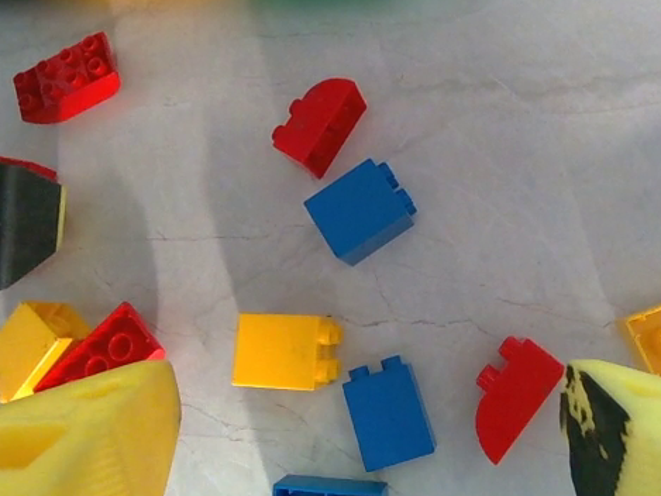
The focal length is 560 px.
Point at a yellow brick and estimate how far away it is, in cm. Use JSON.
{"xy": [285, 351], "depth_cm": 24.4}
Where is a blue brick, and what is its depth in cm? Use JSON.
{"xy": [389, 412], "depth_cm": 24.4}
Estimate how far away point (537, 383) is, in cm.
22.0
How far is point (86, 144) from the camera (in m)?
0.333
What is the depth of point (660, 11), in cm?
28.2
